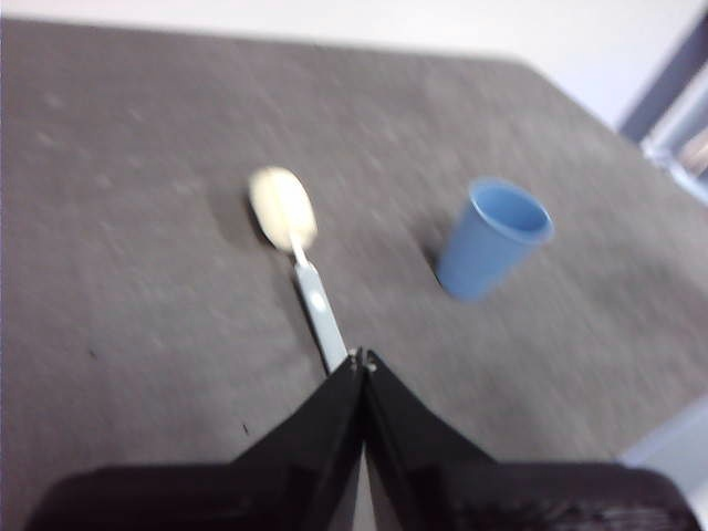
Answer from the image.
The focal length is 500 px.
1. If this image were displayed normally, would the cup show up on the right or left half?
right
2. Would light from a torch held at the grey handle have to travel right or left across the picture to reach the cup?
right
